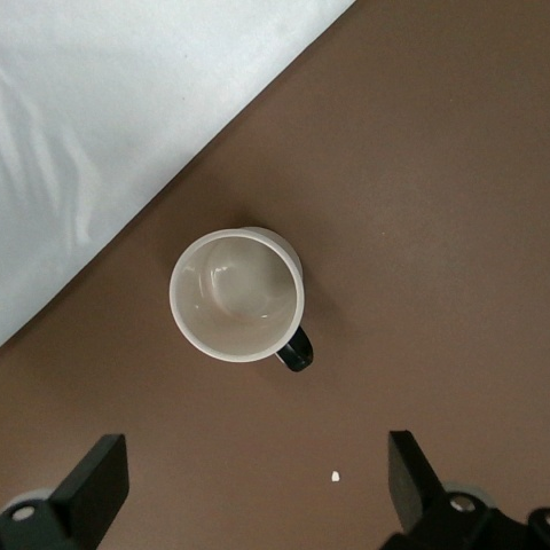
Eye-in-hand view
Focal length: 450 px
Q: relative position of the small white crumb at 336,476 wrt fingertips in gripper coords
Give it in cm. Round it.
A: 6 cm to the right, 16 cm down and 24 cm forward in the gripper frame.
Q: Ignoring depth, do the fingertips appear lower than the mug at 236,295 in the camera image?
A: Yes.
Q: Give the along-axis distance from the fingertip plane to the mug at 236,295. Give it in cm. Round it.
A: Close to 24 cm.
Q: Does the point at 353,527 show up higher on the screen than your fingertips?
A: No.
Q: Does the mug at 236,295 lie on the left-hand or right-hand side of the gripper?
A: Left, that's it.
